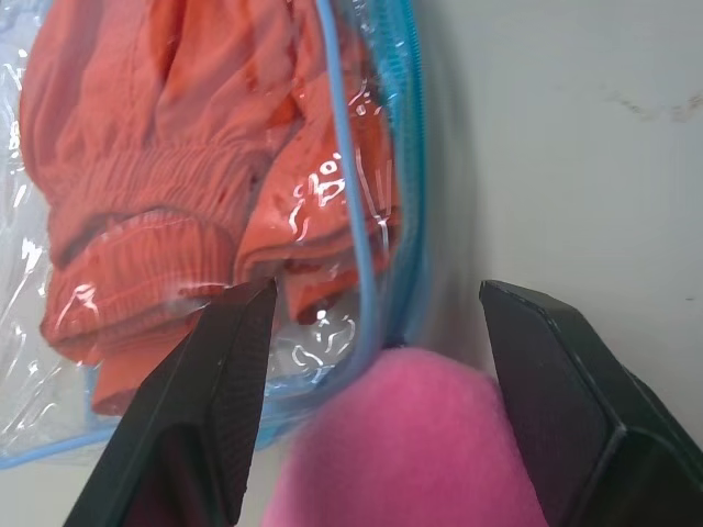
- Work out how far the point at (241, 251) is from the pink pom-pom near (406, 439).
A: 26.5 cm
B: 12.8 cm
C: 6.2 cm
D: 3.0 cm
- C
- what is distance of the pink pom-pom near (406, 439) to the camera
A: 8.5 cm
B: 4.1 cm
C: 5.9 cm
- A
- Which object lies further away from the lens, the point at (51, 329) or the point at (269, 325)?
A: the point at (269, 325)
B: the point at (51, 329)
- B
